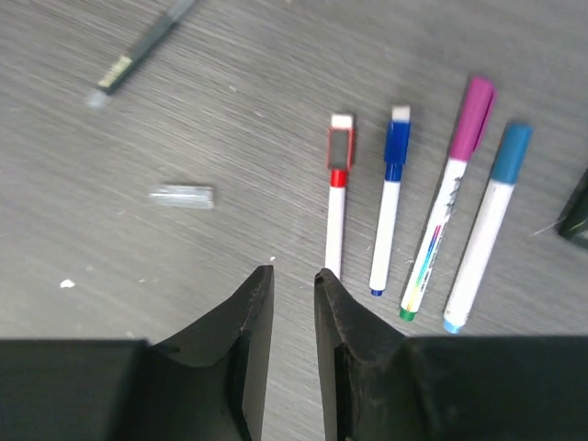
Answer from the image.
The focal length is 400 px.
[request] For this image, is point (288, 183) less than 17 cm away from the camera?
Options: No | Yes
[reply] No
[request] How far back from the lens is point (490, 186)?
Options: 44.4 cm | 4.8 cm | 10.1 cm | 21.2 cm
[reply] 21.2 cm
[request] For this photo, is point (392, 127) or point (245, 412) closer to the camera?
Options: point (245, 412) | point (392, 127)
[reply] point (245, 412)
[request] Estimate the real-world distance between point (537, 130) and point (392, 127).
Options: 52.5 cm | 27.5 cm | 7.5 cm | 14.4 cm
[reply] 7.5 cm
